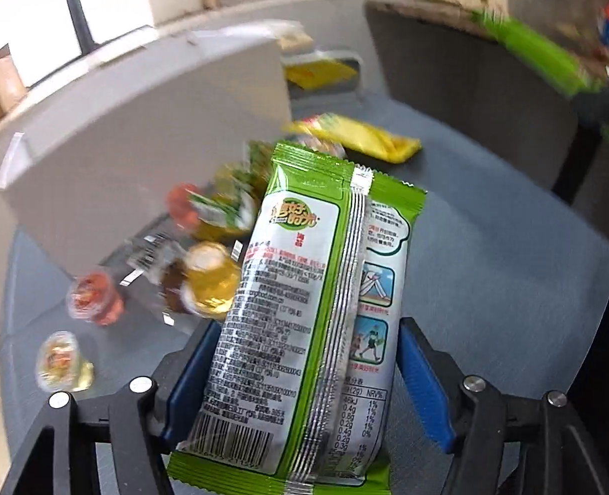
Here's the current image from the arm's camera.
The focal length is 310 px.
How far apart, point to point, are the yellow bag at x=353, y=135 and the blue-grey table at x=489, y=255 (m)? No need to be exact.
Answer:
It's about 0.16 m.
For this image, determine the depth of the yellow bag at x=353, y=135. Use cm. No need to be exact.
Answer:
About 27 cm from the camera.
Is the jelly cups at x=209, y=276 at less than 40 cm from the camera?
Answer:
yes
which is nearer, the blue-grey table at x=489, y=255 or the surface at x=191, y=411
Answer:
The surface at x=191, y=411 is nearer the lens.
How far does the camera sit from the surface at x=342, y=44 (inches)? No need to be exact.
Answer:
I'd estimate 24 in.
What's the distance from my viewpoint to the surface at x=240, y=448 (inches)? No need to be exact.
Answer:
It's about 3 in away.
